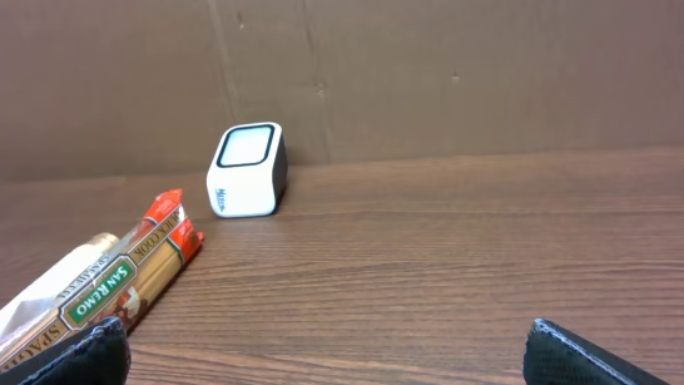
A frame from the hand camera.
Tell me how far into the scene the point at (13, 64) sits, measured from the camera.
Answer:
70.0 centimeters
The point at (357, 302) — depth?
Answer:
36.1 centimeters
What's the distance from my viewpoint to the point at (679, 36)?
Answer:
49.2 centimeters
